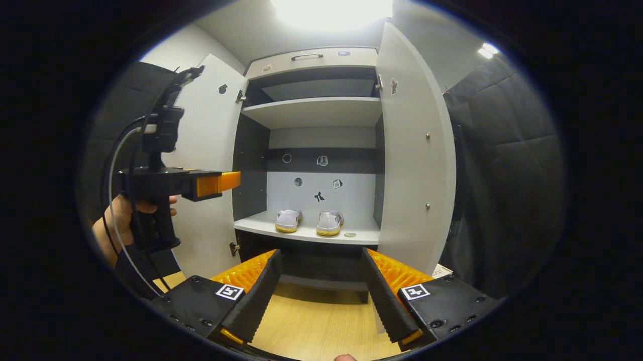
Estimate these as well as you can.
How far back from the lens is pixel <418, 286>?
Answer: Pixel <418, 286> sits 6.3 centimeters from the camera.
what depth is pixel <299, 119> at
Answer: Pixel <299, 119> appears at a camera distance of 58.2 centimeters.
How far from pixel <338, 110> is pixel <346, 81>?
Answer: Pixel <346, 81> and pixel <338, 110> sit about 17.3 centimeters from each other.
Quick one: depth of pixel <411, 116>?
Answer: The camera's distance to pixel <411, 116> comes out to 20.3 centimeters.
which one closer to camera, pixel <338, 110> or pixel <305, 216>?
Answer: Looking at pixel <338, 110> and pixel <305, 216>, what sits nearer the lens is pixel <338, 110>.
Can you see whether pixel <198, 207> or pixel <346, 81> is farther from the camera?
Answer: Of pixel <198, 207> and pixel <346, 81>, the one sitting further away is pixel <346, 81>.
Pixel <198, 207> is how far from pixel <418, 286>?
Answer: Taking depth into account, pixel <418, 286> and pixel <198, 207> are 46.4 centimeters apart.
